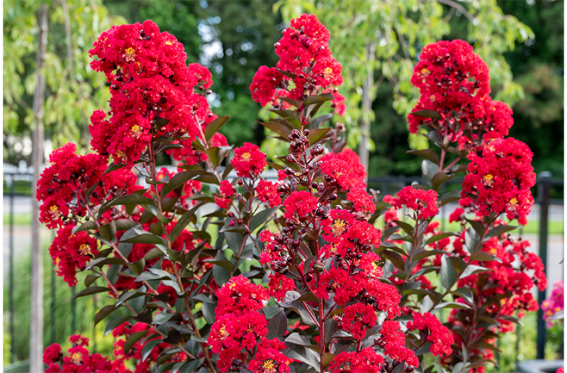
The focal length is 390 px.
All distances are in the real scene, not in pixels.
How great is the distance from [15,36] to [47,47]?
0.22m

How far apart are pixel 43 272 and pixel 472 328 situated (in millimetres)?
3797

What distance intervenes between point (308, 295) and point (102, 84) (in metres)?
2.50

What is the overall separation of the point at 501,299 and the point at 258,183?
1.01 metres

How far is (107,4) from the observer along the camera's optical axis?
13.2 meters

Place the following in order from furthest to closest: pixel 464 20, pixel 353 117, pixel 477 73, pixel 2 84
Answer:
pixel 464 20 → pixel 353 117 → pixel 2 84 → pixel 477 73

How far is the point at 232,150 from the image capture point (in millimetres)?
1399

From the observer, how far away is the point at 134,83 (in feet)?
3.23

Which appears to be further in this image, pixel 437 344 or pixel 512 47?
pixel 512 47

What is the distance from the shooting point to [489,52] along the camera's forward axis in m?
3.99

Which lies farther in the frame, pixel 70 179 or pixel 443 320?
pixel 443 320

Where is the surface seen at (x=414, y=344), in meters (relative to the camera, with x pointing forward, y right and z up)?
(1.10, 0.37, -0.45)

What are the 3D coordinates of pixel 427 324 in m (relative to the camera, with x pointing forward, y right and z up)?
(1.05, 0.39, -0.38)

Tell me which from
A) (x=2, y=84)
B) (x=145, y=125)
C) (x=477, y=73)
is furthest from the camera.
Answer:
(x=2, y=84)

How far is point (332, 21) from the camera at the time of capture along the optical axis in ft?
11.5

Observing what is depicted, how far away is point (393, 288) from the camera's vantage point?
0.87 m

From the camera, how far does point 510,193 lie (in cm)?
113

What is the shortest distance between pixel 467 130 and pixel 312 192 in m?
0.75

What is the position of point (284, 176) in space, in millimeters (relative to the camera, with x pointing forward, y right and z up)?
(1001, 3, 25)

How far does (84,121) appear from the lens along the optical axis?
2947 millimetres

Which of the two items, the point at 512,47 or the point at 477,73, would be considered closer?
the point at 477,73

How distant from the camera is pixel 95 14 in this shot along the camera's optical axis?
2570 mm

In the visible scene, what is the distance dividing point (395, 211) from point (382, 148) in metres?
15.6
